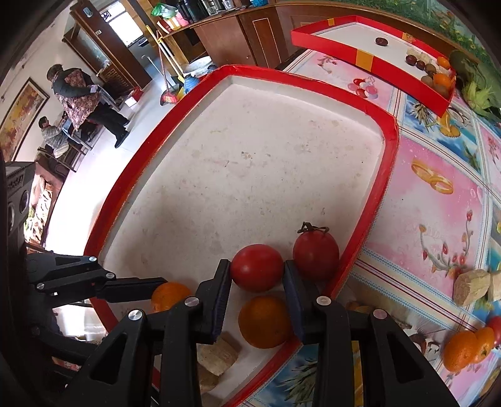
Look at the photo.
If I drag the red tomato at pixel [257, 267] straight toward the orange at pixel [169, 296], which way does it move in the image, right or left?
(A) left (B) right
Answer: A
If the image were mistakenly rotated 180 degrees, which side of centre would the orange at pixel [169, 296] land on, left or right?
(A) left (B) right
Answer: B
